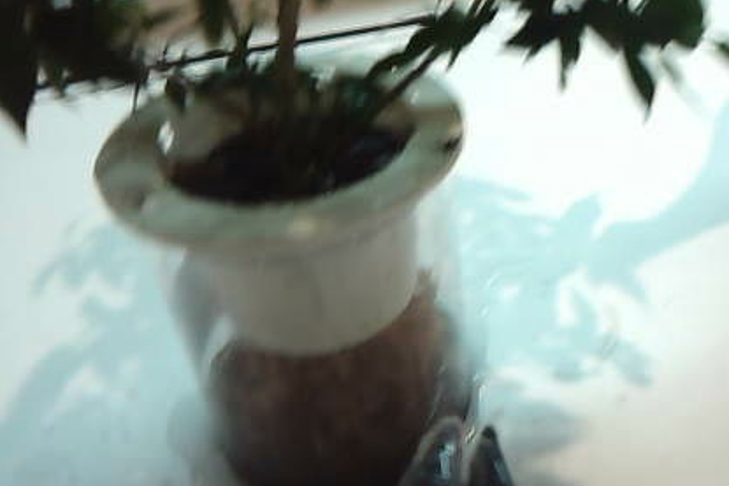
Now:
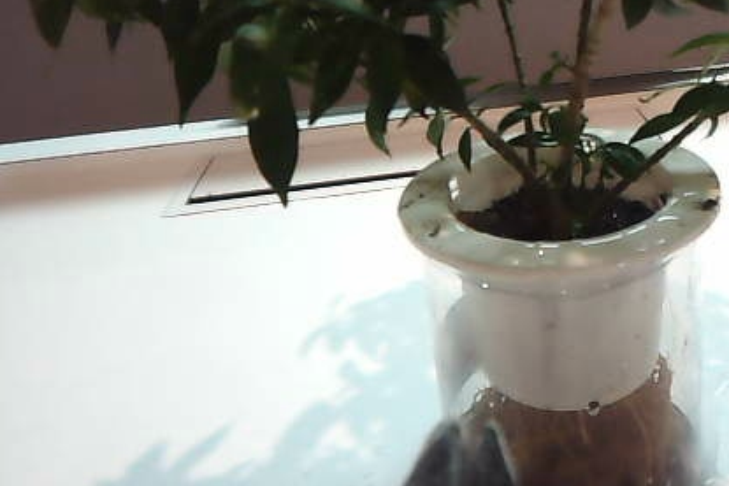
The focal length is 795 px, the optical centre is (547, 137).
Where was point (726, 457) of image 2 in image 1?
[496, 348]
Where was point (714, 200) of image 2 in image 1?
[456, 139]
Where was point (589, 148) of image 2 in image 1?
[319, 86]
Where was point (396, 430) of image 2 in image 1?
[151, 368]
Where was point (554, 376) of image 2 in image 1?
[303, 325]
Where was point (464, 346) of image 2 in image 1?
[202, 303]
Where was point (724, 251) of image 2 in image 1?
[497, 136]
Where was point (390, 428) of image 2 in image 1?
[145, 367]
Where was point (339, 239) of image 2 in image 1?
[71, 151]
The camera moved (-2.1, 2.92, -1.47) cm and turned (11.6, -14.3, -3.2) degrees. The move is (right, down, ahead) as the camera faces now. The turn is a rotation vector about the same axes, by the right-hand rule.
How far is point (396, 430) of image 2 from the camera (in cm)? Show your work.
Match in image 1: (151, 368)
Lens distortion: small
Corrected for the turn = (151, 368) rotated by (-11.6, 14.3, 3.2) degrees = (340, 508)
Disparity in y = 508 - 430 = 78 px
Pixels from centre = 508 - 137 = 371 px
Depth = (focal length * move down - pixels from centre * move ahead) / disparity = (795 * 2.92 - 371 * (-1.47)) / 78 = (2321.4 - (-545.37)) / 78 = 2866.77 / 78 = 36.8 cm
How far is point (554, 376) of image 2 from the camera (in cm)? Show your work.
Match in image 1: (303, 325)
Lens distortion: small
Corrected for the turn = (303, 325) rotated by (-11.6, 14.3, 3.2) degrees = (485, 484)
Disparity in y = 484 - 376 = 108 px
Pixels from centre = 484 - 137 = 347 px
Depth = (focal length * move down - pixels from centre * move ahead) / disparity = (795 * 2.92 - 347 * (-1.47)) / 108 = (2321.4 - (-510.09)) / 108 = 2831.49 / 108 = 26.2 cm
